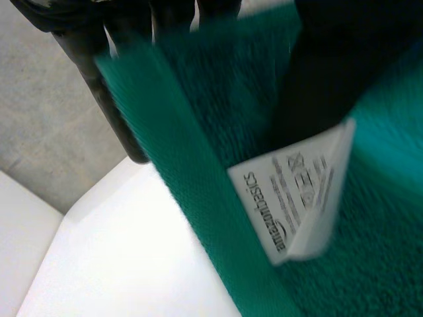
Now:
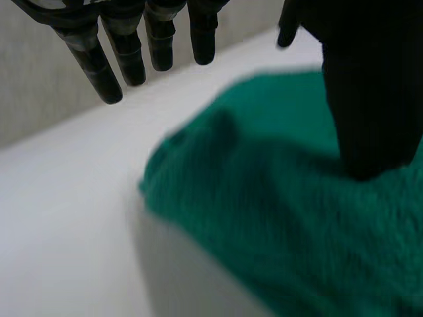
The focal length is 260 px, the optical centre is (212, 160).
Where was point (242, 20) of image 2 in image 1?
out of view
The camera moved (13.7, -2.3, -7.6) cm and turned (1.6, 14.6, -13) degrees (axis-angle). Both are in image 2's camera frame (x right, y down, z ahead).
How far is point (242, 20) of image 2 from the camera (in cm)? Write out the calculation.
Same point in image 1: out of view, so can't triangulate
Depth by eye ~ 69.7 cm
